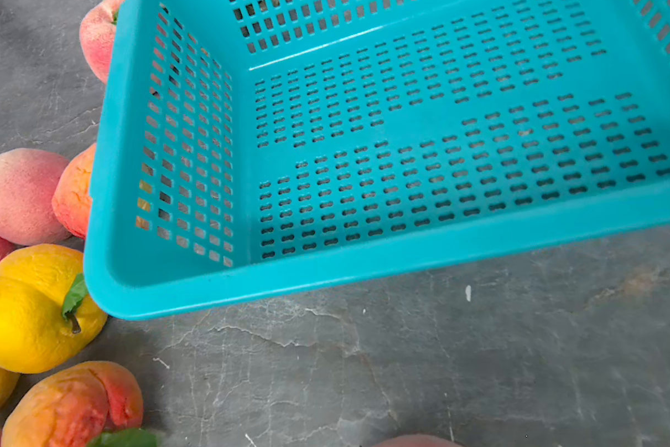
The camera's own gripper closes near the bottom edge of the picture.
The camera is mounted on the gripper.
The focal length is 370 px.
1. Is the basket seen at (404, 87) less than 20 centimetres from the gripper's fingertips?
no
